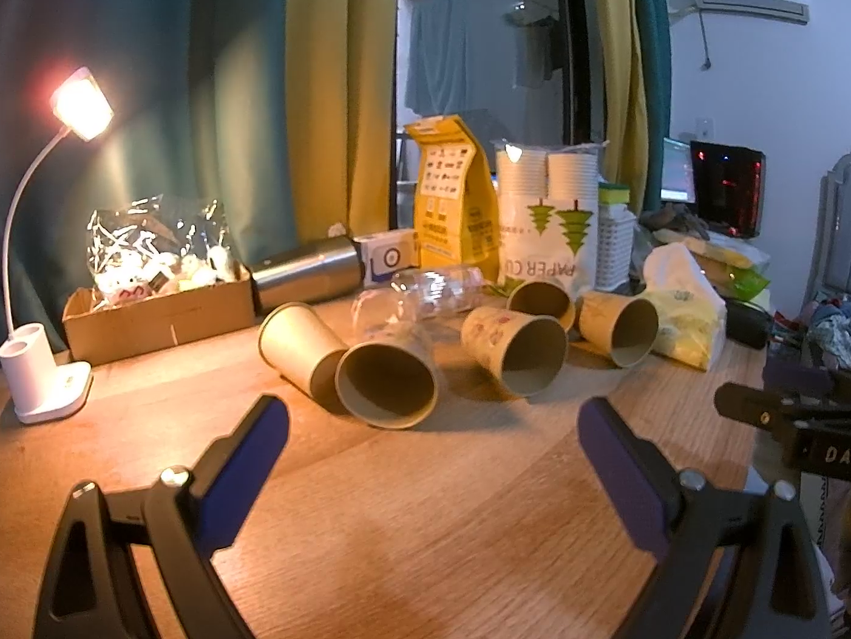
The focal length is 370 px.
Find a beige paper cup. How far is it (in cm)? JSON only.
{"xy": [522, 356], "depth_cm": 33.1}
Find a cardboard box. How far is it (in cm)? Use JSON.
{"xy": [164, 321], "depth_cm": 36.0}
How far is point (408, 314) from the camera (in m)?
0.435
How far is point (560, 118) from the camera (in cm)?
127.2
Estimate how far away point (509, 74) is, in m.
1.388
